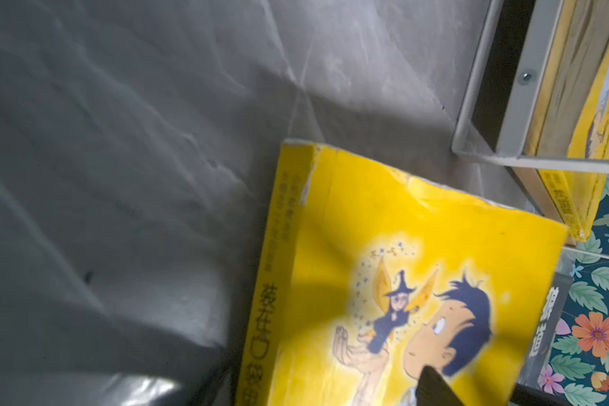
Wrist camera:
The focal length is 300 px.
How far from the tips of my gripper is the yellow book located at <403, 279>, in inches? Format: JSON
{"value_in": 1.6}
